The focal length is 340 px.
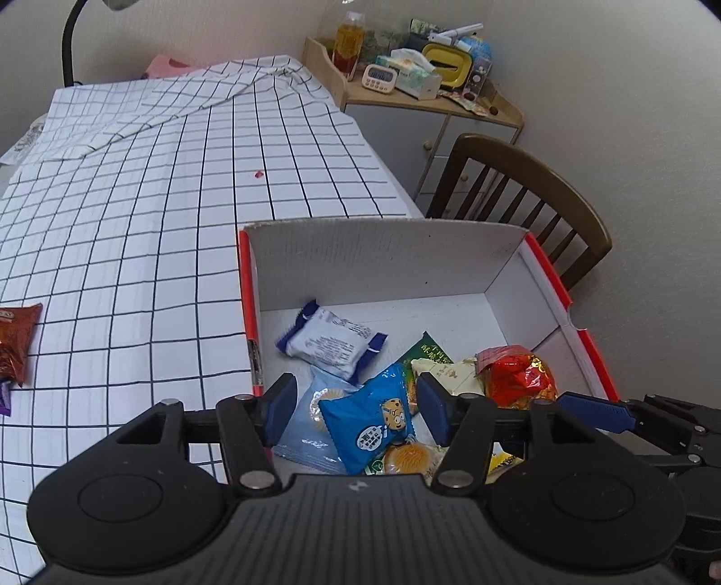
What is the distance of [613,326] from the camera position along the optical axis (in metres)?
0.735

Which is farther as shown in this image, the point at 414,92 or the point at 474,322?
the point at 414,92

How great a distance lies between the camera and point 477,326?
37.0 cm

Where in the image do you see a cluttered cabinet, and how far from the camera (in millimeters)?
(432, 103), 755 millimeters

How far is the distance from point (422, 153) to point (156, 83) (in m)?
0.714

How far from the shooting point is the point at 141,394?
0.245 metres

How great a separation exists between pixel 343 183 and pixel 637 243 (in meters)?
0.750

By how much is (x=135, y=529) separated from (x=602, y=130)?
1033 mm

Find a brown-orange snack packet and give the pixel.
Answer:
(16, 342)

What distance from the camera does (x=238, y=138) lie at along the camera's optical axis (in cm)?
50.8

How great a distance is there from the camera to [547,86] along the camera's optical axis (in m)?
0.738

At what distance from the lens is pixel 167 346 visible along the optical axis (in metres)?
0.278

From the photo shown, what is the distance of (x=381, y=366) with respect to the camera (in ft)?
1.033

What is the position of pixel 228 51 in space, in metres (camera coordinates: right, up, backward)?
(-0.358, 0.689, -0.697)

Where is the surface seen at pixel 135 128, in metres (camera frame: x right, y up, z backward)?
(-0.418, 0.323, -0.472)

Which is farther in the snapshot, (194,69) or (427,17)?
(427,17)

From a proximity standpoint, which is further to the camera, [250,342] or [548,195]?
[548,195]

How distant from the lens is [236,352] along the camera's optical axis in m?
0.294

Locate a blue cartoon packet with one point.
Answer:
(374, 425)

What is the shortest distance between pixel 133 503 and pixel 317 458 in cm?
21.7
